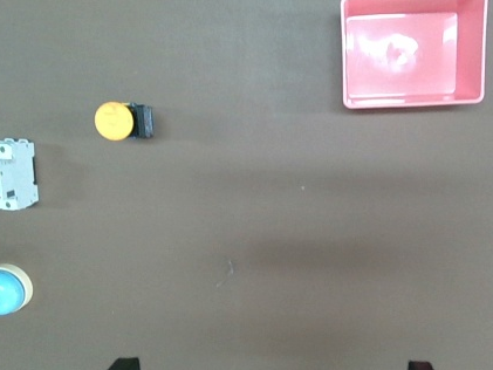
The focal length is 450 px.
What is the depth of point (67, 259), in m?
0.583
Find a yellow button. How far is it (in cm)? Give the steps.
Location: (114, 118)
Edge pixels: (95, 121), (132, 121)
Apparent size = 132 - 95 = 37 px
Real size ≈ 3.8 cm
Depth = focal length × real size / apparent size = 450 × 3.8 / 37 = 46.2 cm
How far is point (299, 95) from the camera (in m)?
0.532
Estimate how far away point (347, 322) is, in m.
0.600
